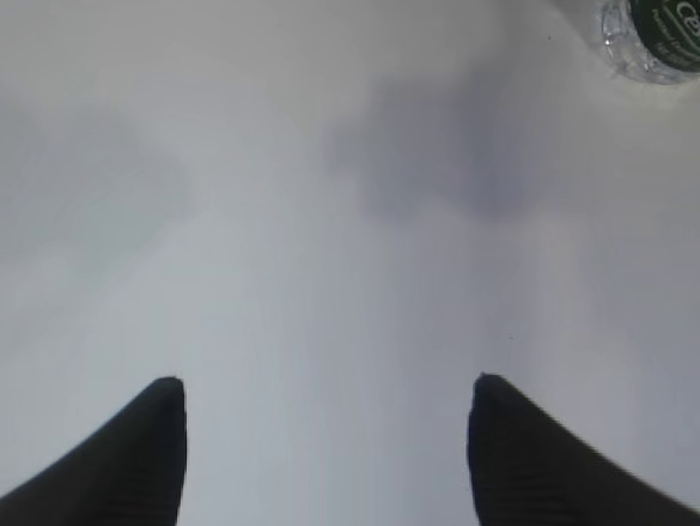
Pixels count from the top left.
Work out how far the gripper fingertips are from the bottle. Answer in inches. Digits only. 9
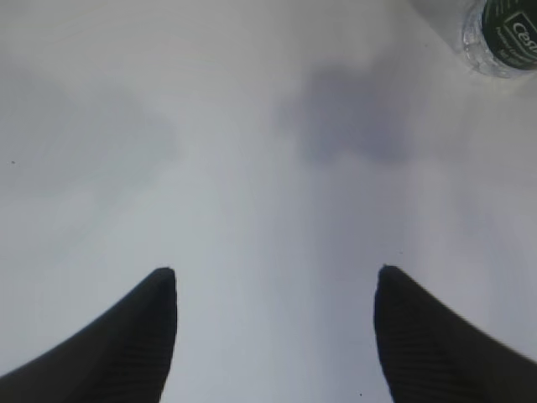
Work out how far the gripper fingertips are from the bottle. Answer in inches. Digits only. 9
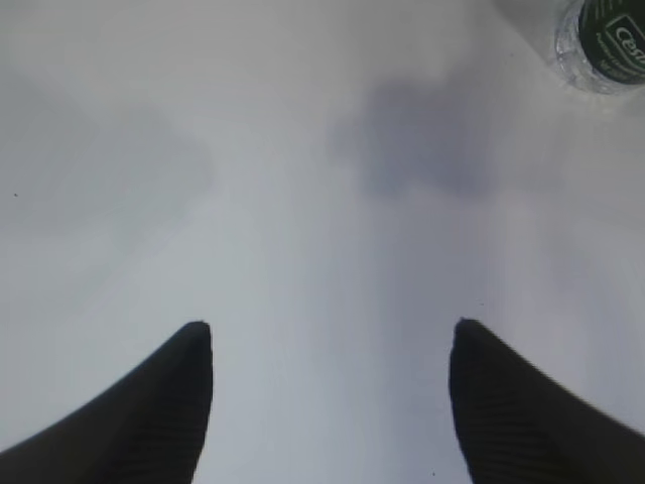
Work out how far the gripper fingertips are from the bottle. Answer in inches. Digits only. 9
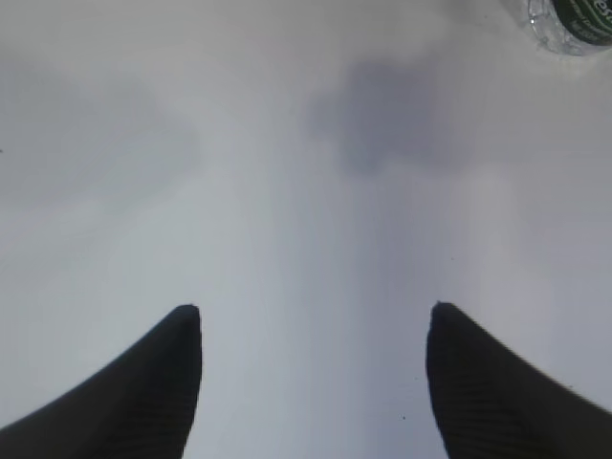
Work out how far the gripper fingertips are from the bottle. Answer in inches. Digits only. 9
